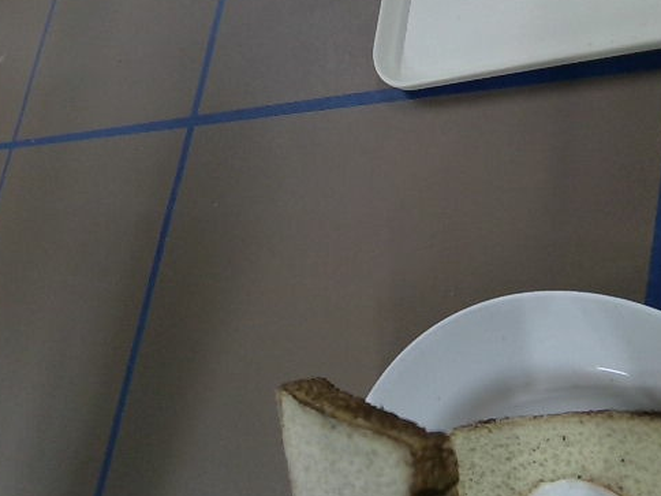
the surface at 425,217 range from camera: 0.372 metres
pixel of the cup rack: no cup rack in this image
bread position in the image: 351,488
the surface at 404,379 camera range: 0.314 metres
